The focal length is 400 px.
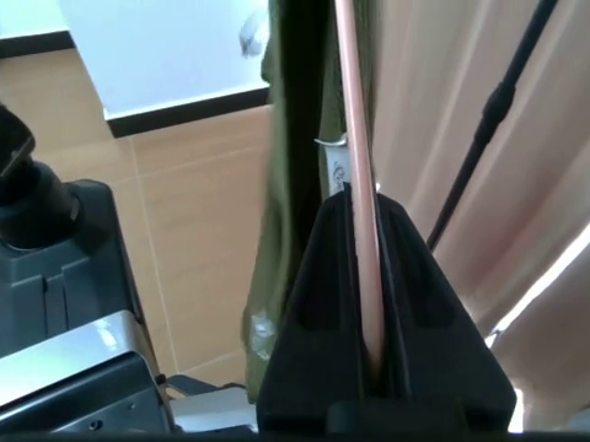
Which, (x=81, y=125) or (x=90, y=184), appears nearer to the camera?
(x=90, y=184)

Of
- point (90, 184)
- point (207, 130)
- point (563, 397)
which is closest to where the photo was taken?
point (90, 184)

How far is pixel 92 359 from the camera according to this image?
1.348 feet

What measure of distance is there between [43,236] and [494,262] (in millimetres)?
805

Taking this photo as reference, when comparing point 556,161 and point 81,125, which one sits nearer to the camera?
point 556,161

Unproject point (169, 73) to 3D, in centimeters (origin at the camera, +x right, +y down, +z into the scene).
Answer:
(-52.3, -62.0, 170.4)

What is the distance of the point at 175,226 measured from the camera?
1.481 meters

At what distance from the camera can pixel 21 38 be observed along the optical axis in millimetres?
2201

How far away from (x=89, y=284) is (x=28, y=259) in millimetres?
79

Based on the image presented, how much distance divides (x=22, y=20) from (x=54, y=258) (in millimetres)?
2297

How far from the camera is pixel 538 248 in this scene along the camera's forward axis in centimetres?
69.6

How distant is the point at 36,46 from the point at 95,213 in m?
2.246

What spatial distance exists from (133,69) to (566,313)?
1679 millimetres

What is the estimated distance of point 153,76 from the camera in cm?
168.9

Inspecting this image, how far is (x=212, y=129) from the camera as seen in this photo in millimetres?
1783

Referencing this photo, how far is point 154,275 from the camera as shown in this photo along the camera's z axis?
136.1 centimetres

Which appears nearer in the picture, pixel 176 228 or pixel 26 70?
pixel 176 228

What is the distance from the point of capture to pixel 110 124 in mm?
1770

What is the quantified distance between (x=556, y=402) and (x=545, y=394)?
0.031 metres

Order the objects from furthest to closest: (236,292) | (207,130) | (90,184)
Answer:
(207,130) → (236,292) → (90,184)

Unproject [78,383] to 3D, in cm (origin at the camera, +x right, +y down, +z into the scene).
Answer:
(-20.9, 15.8, 40.1)

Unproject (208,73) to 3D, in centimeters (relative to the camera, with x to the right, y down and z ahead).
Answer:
(-37.3, -64.4, 176.1)

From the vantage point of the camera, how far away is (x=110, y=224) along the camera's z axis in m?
0.522
